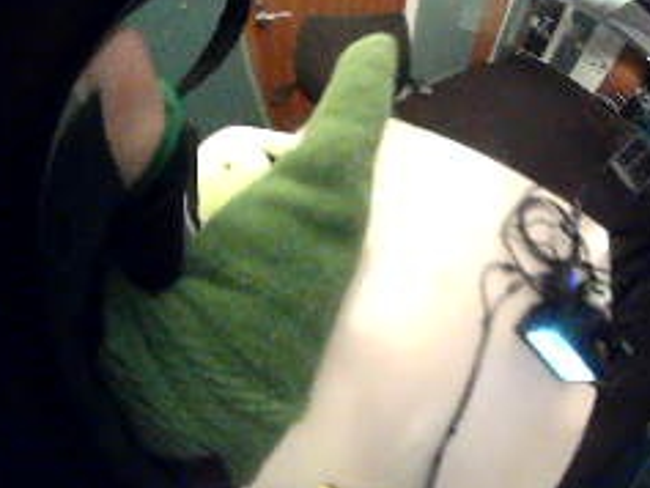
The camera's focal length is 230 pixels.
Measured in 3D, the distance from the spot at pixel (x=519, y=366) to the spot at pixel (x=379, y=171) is 400 mm.
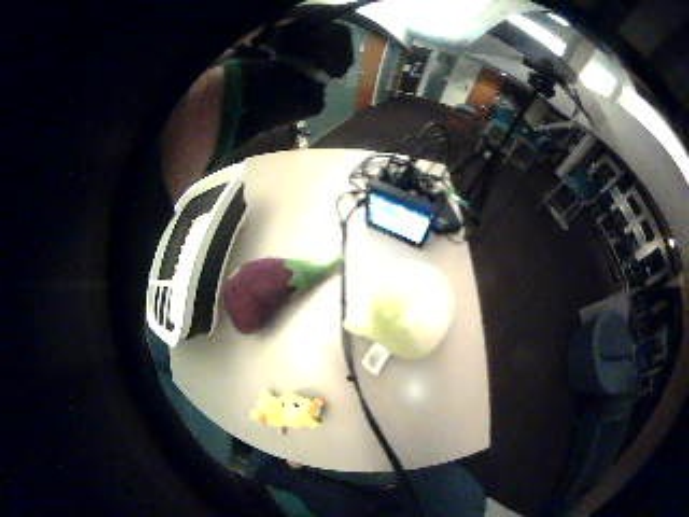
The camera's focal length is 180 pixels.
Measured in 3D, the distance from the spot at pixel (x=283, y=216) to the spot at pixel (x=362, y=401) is 389 mm.
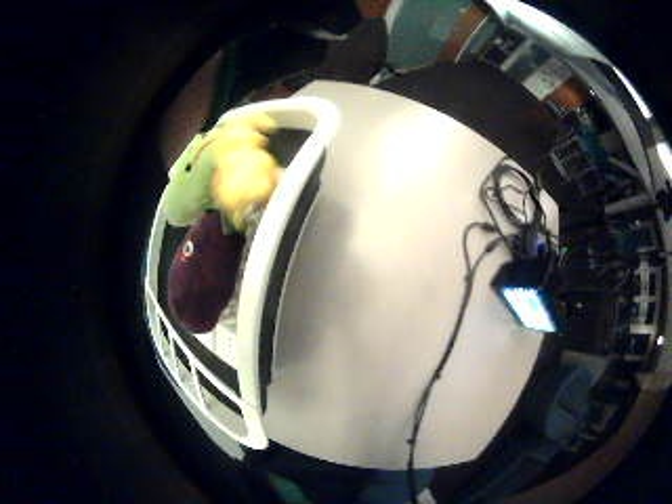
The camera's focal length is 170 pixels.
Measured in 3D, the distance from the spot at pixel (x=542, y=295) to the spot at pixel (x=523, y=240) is 129 mm.
